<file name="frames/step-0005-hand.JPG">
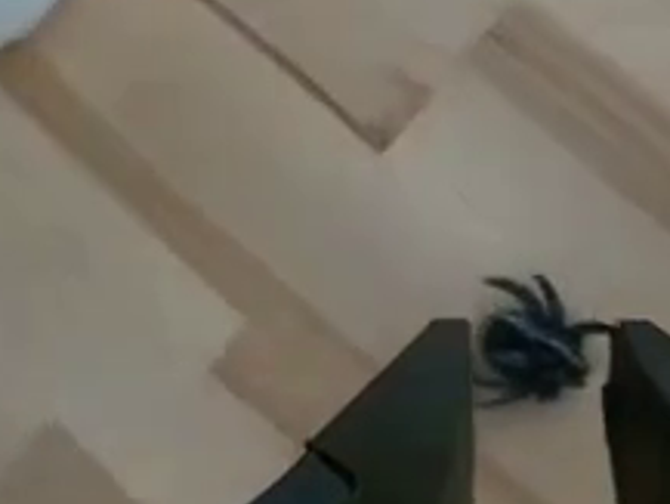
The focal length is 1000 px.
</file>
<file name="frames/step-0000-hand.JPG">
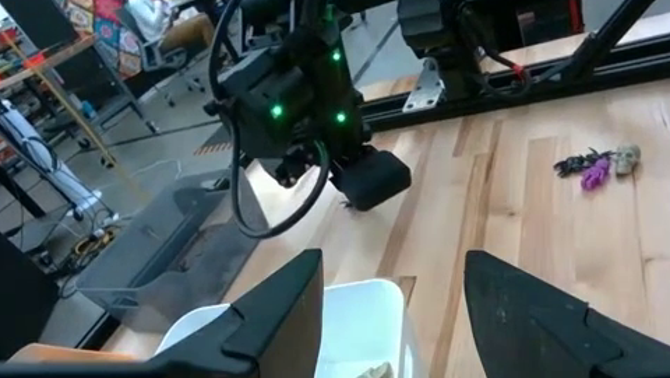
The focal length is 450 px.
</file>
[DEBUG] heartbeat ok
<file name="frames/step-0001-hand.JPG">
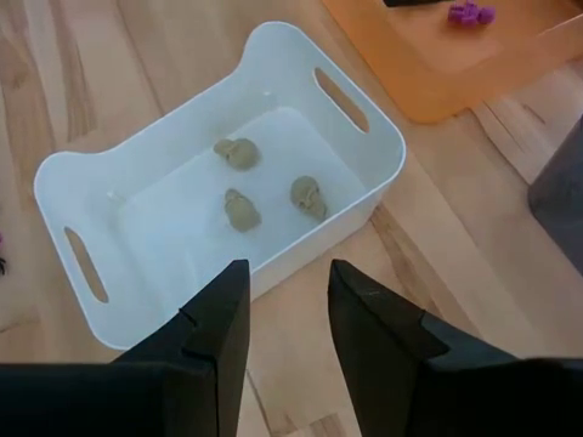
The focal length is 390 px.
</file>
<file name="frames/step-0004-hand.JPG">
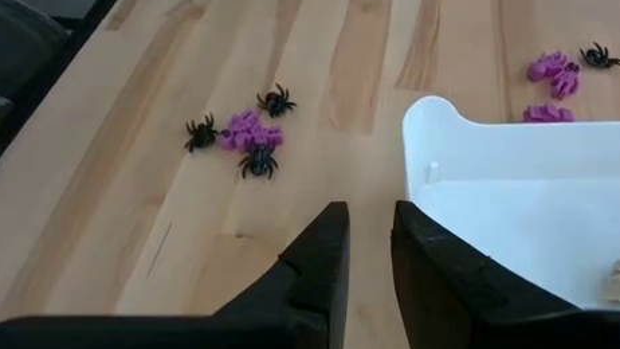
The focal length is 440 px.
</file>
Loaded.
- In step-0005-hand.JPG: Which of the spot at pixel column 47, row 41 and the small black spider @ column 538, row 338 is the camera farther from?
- The spot at pixel column 47, row 41
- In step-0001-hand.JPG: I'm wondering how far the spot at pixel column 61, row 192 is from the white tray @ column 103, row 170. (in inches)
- 1.4 inches
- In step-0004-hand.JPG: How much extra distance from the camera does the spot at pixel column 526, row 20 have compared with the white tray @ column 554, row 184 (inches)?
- 3.7 inches
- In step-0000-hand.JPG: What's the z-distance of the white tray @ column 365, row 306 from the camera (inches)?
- 12.5 inches
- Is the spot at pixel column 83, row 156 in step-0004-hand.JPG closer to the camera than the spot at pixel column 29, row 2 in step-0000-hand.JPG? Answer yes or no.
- Yes
